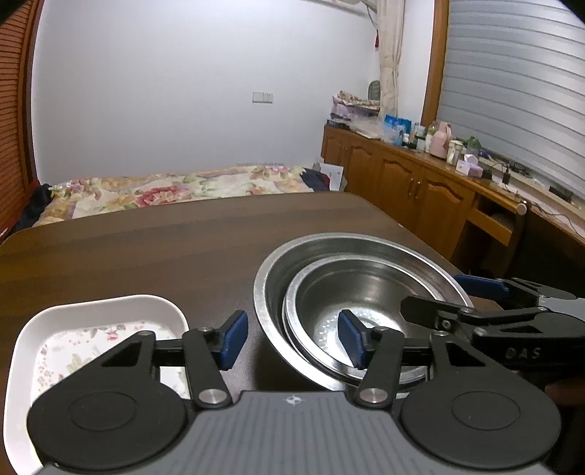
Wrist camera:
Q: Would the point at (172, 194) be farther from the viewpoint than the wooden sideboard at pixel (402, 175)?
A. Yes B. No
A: B. No
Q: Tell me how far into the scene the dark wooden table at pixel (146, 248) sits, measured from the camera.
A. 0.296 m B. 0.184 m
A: A. 0.296 m
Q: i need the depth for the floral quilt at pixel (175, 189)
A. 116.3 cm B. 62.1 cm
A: A. 116.3 cm
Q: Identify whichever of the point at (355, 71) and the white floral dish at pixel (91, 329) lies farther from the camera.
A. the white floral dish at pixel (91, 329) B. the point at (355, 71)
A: B. the point at (355, 71)
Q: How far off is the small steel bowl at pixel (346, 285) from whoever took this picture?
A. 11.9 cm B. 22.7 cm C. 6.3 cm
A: B. 22.7 cm
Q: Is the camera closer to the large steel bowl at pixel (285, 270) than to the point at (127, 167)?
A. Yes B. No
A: A. Yes
